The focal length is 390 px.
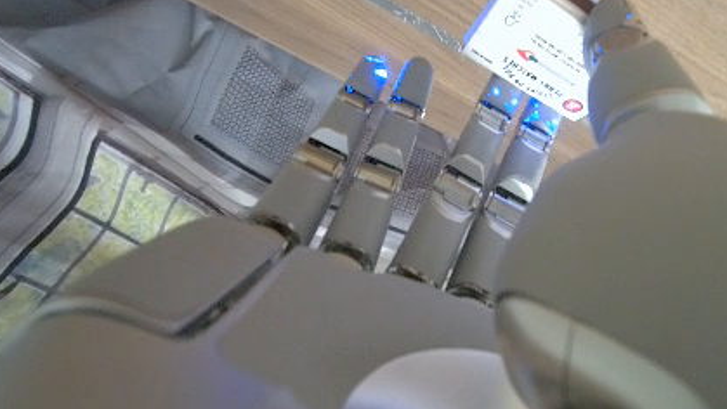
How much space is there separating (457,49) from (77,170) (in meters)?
0.435

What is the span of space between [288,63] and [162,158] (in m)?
0.187

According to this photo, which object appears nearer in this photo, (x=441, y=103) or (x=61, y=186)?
(x=441, y=103)

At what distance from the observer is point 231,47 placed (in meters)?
0.531

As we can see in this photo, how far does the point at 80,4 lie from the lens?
523 millimetres

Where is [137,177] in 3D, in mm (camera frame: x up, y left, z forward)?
(30, 242, 486)

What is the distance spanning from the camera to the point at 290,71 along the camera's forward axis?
545mm

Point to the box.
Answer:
[531,44]

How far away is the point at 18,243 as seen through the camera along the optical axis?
0.473 meters

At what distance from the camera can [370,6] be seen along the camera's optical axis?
0.309m

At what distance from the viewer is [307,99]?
0.552 meters

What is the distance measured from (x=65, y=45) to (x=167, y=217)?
7.81 inches

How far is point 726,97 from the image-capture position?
0.643 ft

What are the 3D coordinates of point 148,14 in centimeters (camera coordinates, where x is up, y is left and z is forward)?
(21.6, 25.4, 52.0)

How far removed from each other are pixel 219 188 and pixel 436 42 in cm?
33.7

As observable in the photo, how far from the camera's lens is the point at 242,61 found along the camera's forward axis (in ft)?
1.752

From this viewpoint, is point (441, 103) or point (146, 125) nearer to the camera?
point (441, 103)

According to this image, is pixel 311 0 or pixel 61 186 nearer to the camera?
pixel 311 0
